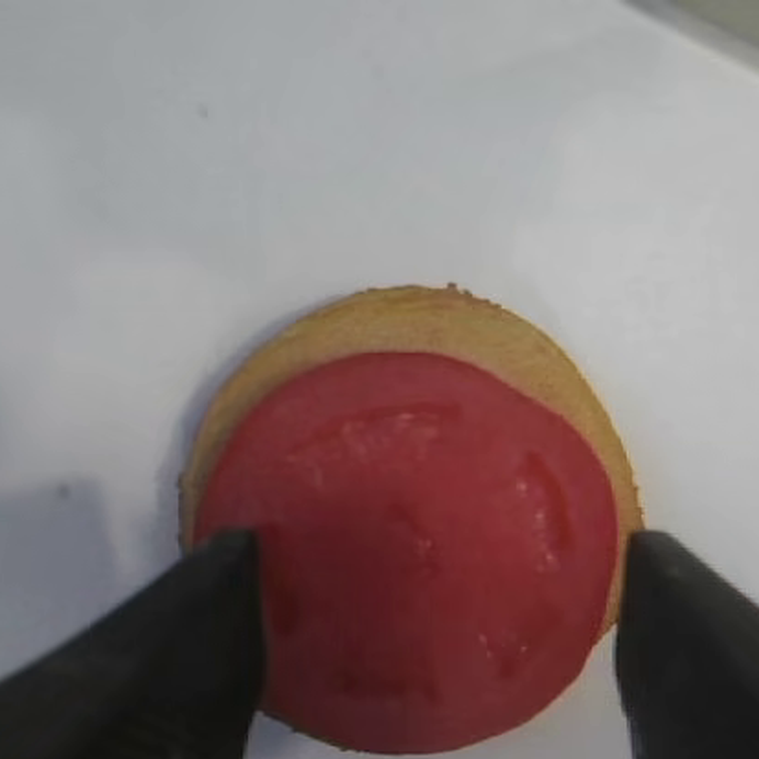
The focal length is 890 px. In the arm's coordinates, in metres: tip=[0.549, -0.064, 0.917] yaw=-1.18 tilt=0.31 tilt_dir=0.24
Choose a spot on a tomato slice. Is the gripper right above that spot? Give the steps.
Tomato slice: pixel (432, 513)
Spot straight below the gripper: (430, 522)
Gap right in the picture ≈ 0.001 m
Gap up in the picture ≈ 0.002 m
Picture right, in the arm's axes = (cos(yaw), sin(yaw)) = (cos(-1.18), sin(-1.18)) = (0.381, -0.925)
Picture up, in the arm's axes = (-sin(yaw), cos(yaw)) = (0.925, 0.381)
Move = gap right × picture right + gap up × picture up = 0.001 × (0.381, -0.925) + 0.002 × (0.925, 0.381) = (0.002, 0.000) m
New position = tip + move = (0.549, -0.064) + (0.002, 0.000) = (0.551, -0.064) m
Distance to move = √(0.002² + 0.000²) = 0.002 m
Lined up (within 0.02 m)? 0.002 < 0.02, so yes
